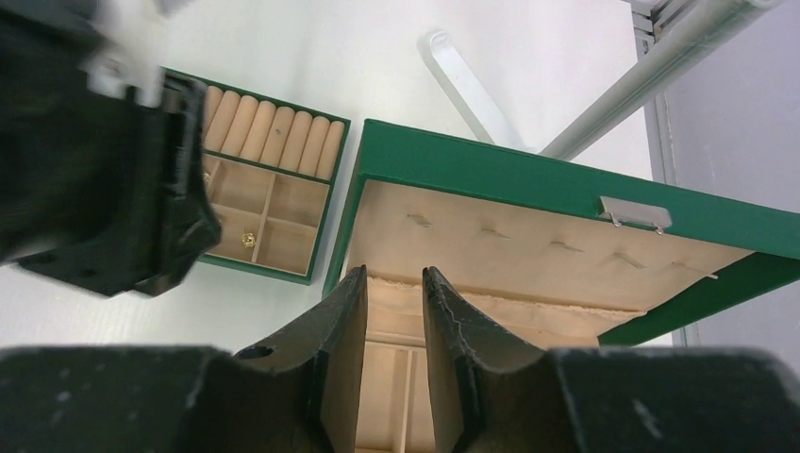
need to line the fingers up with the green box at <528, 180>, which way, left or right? right
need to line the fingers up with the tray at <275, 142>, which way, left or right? left
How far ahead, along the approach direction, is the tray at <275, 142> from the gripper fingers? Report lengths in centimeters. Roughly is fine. approx. 20 cm
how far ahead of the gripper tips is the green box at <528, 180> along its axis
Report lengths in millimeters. approx. 37 mm
